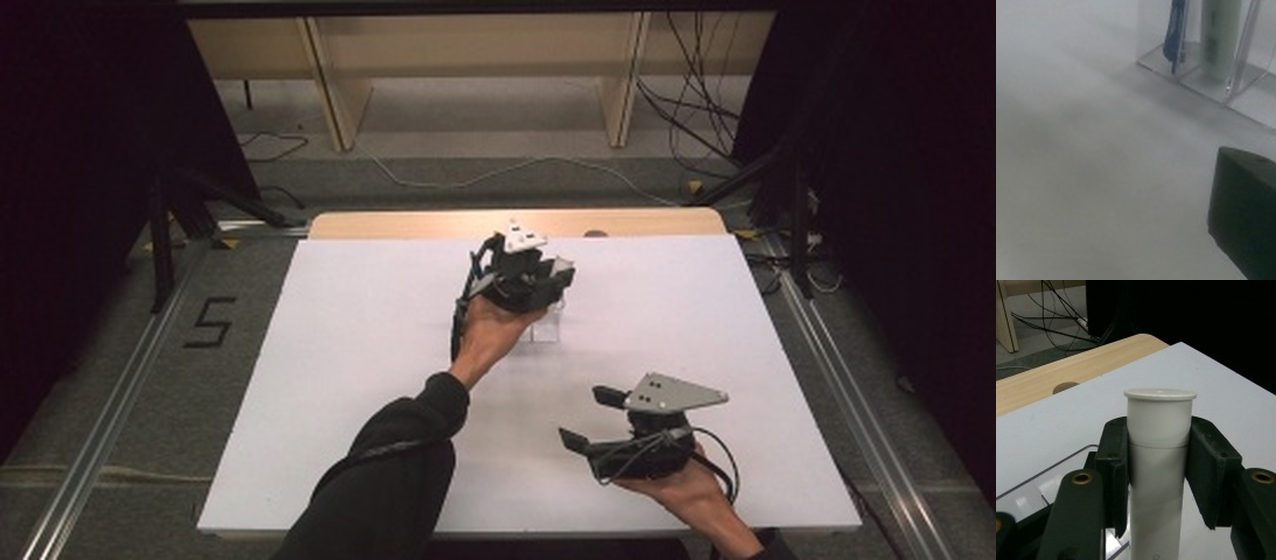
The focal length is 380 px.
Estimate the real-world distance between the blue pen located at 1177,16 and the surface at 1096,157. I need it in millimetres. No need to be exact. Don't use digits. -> One hundred eleven millimetres.
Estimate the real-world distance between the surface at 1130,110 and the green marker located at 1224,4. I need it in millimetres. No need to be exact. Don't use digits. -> Ninety millimetres.
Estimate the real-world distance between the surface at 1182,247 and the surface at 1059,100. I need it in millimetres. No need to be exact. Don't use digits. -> One hundred forty-three millimetres.
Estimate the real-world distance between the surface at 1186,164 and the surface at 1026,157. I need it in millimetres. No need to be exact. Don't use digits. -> One hundred two millimetres.
